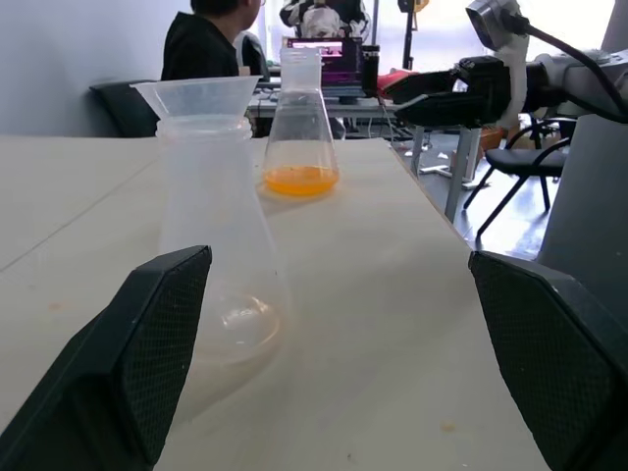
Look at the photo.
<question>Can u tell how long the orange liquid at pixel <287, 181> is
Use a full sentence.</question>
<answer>The estimated length of the orange liquid at pixel <287, 181> is 8.7 centimeters.</answer>
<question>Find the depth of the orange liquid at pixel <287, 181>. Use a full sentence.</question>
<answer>The photo places the orange liquid at pixel <287, 181> at a depth of 45.0 centimeters.</answer>
